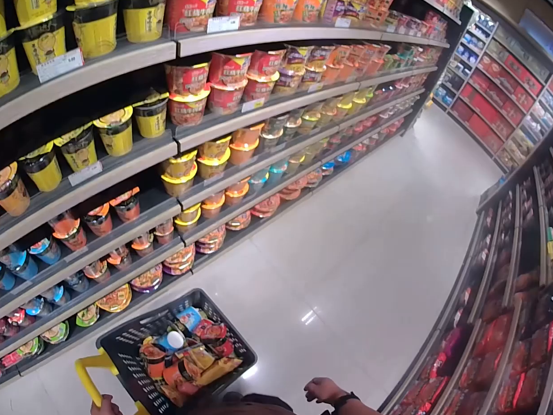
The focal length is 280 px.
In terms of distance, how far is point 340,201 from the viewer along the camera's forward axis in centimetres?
197.3

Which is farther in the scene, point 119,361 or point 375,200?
point 375,200

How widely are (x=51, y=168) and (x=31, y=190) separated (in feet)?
0.270

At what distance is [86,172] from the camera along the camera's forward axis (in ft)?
1.795

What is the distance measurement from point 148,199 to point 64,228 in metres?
0.310

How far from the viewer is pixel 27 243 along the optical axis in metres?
0.536

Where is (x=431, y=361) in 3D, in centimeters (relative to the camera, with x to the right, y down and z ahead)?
(101.8, 94.4, 133.8)

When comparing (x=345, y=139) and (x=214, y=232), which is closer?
(x=214, y=232)

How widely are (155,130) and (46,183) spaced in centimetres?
32.0

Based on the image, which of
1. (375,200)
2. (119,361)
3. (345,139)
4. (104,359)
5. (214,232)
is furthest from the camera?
(375,200)

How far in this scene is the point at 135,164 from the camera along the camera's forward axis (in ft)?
2.112

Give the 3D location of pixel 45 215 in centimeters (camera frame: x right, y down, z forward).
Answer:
(-57.7, 1.8, 51.3)

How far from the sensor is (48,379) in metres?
0.765

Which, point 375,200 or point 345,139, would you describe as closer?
point 345,139

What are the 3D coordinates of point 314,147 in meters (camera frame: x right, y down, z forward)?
(0.215, -0.332, 1.497)

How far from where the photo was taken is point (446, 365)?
1203 millimetres

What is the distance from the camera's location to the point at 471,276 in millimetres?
1853

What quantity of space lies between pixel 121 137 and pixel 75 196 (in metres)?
0.190

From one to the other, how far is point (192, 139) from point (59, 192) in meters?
0.387

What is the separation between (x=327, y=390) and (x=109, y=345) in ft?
2.186

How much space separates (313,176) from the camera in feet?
5.799

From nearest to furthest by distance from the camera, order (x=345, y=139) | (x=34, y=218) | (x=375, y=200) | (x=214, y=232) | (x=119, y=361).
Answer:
(x=34, y=218) < (x=119, y=361) < (x=214, y=232) < (x=345, y=139) < (x=375, y=200)

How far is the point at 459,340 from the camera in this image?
1304mm
